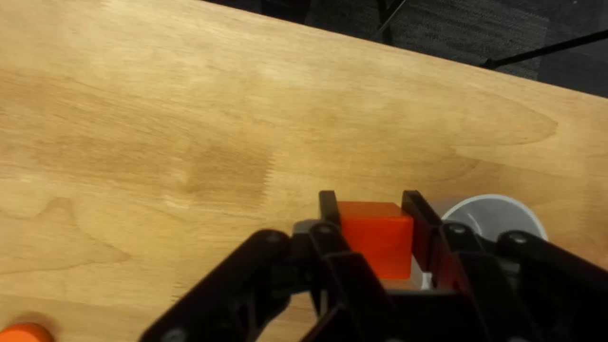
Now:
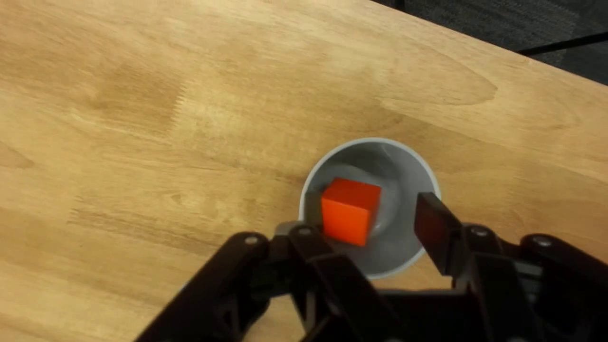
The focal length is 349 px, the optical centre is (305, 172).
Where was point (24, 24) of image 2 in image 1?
[111, 119]
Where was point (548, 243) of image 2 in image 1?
on the gripper
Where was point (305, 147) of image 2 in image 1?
hidden
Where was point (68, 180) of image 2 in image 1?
[166, 268]
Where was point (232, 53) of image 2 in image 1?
[314, 122]
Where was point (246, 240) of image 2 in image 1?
on the gripper
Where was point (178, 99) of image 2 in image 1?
[268, 173]
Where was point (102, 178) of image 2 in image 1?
[201, 261]
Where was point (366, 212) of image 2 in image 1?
hidden
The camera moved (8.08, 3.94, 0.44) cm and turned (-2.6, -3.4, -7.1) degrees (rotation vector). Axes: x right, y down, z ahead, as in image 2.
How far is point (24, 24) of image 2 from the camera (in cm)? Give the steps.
In image 1: (111, 119)
Lens distortion: small
Without the rotation = (111, 119) rotated by (2.6, 3.4, 7.1) degrees = (144, 83)
Parallax in x = 144 - 24 = 120 px
Pixels from centre = 144 - 305 = -161 px
Depth = (focal length · move right - pixels from centre · move ahead) / parallax = (349 · 8.08 - (-161) · 0.44) / 120 = (2819.92 - (-70.84)) / 120 = 2890.76 / 120 = 24.1 cm
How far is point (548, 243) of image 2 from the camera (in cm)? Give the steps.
In image 1: it moves with the camera, so can't triangulate
Estimated depth ≈ 11.5 cm
